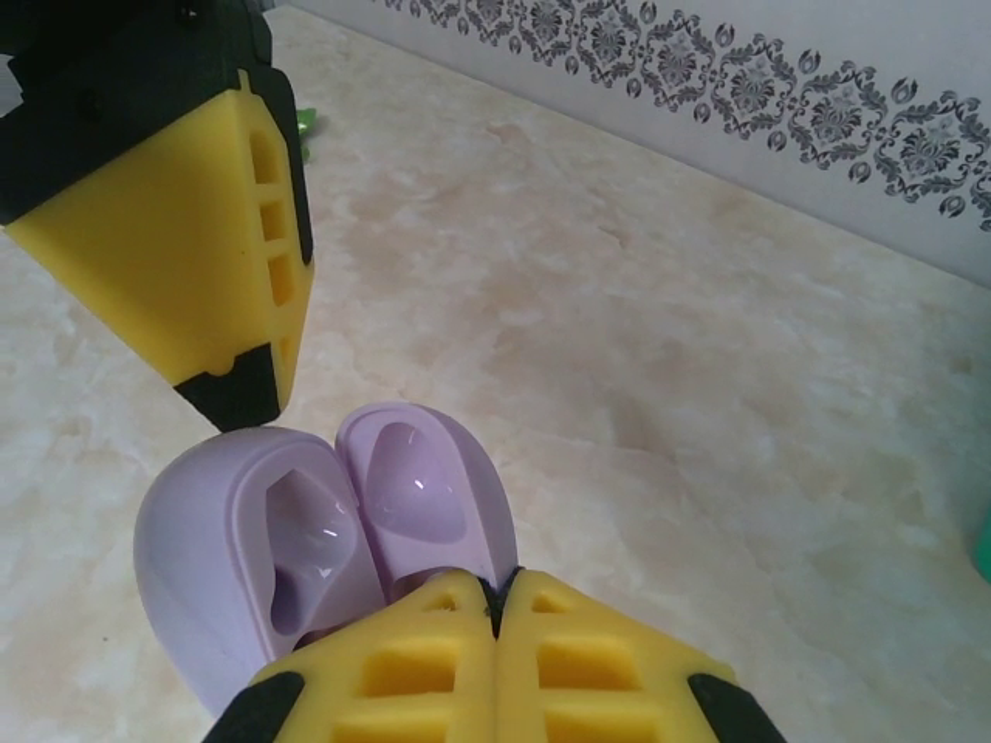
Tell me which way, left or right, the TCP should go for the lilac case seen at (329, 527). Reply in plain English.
Aligning the TCP with the lilac case seen at (329, 527) requires a shift to the left.
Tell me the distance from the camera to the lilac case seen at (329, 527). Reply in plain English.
Measured from the camera, the lilac case seen at (329, 527) is 8.5 centimeters away.
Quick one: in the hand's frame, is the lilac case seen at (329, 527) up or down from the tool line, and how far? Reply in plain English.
Seen from the wrist camera, the lilac case seen at (329, 527) sits off the gripper axis vertically, at 1.6 centimeters up.
